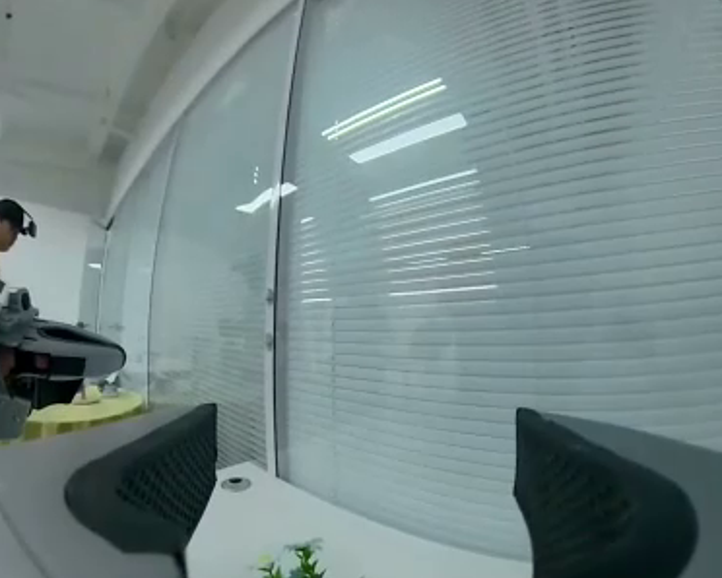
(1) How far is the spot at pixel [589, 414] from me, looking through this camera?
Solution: Looks like 0.303 meters.
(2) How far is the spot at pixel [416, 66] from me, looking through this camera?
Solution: Looks like 0.489 meters.
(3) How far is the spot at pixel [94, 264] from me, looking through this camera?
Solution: Looks like 2.676 meters.
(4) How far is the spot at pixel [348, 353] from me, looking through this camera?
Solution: Looks like 0.543 meters.
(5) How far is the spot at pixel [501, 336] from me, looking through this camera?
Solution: Looks like 0.381 meters.
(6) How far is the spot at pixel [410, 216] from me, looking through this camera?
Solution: Looks like 0.482 meters.
